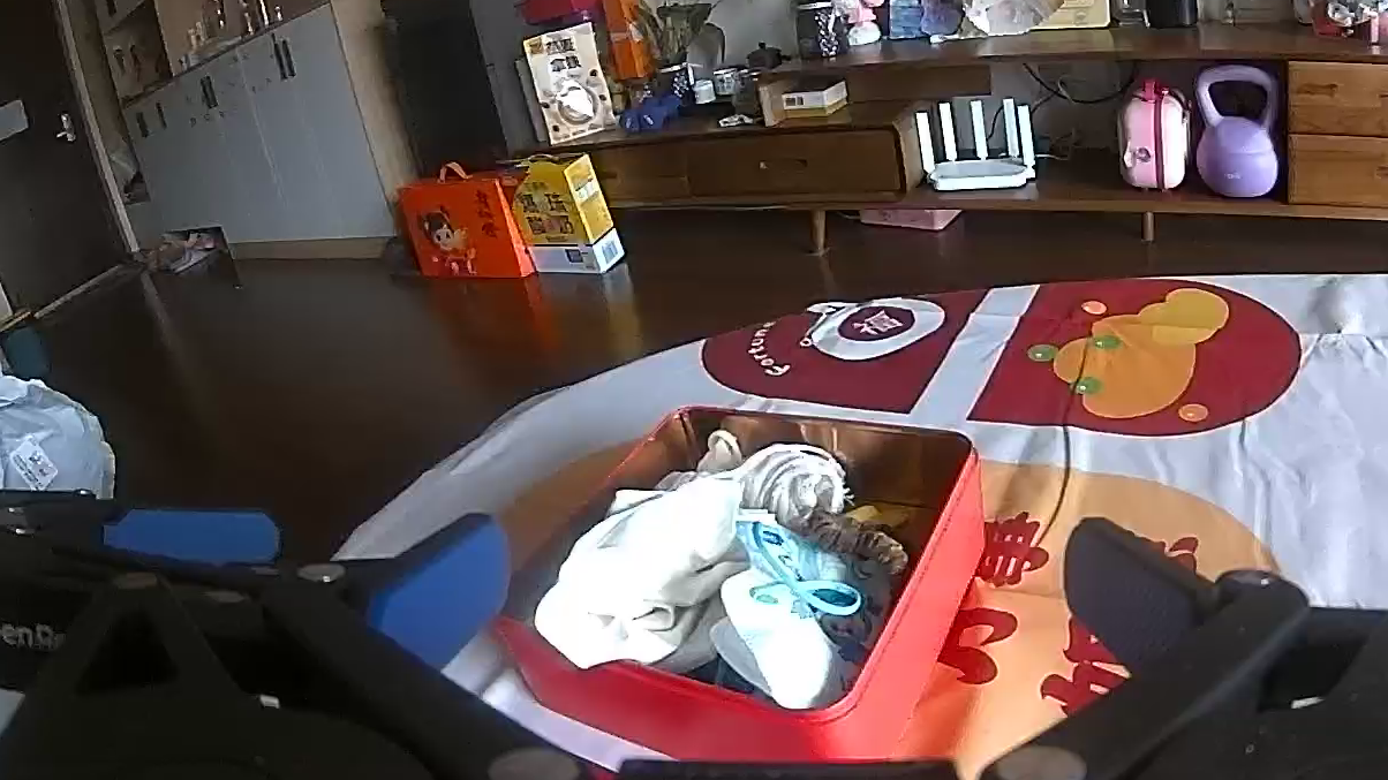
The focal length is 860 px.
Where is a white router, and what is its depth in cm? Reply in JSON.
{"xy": [953, 174], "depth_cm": 193.0}
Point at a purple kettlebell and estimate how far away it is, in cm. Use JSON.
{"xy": [1235, 153], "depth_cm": 153.2}
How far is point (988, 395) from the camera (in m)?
0.560
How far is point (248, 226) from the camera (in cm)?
342.1
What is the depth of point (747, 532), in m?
0.366
